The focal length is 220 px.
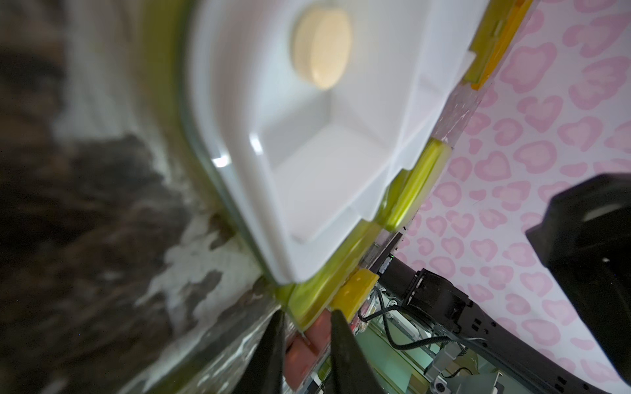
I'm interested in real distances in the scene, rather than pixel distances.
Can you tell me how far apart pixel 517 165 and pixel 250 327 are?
0.715m

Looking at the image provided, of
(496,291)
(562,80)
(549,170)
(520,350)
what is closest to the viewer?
(520,350)

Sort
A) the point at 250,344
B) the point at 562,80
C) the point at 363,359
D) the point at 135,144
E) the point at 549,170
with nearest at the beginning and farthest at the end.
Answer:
1. the point at 135,144
2. the point at 363,359
3. the point at 250,344
4. the point at 562,80
5. the point at 549,170

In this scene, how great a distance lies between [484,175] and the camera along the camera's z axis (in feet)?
1.929

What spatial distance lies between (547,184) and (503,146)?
4.84 inches

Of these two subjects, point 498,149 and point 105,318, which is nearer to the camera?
point 105,318

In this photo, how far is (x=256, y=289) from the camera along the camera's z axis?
79mm

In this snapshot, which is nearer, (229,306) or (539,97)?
(229,306)

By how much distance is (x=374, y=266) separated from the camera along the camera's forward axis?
1.338ft

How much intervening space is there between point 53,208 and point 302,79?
40mm

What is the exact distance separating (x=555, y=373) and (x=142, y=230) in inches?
20.84

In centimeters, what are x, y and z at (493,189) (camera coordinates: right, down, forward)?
(49.3, -1.8, 58.5)

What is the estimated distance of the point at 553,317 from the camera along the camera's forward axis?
23.10 inches

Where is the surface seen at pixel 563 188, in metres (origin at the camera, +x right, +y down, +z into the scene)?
(0.588, -0.018, 0.507)

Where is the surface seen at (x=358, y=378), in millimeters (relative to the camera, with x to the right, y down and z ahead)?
(14, 47, 61)

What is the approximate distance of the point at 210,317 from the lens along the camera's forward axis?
0.212 feet

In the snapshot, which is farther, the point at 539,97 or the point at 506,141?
the point at 506,141

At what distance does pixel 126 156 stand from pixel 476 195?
2.500 feet

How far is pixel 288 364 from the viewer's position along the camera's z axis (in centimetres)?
17.0

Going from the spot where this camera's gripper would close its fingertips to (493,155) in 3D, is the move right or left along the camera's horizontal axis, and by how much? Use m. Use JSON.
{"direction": "right", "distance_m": 0.475}

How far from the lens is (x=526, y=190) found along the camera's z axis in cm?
54.6

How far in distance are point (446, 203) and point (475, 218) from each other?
0.260 feet

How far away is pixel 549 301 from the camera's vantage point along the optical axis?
58.3 cm

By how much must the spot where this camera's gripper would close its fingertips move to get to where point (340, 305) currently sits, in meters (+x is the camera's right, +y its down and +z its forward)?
(0.034, 0.057, 0.138)

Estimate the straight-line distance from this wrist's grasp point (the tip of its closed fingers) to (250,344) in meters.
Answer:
0.032

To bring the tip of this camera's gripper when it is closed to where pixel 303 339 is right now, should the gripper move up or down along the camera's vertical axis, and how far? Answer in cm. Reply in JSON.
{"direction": "down", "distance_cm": 5.7}

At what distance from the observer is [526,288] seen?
1.979 feet
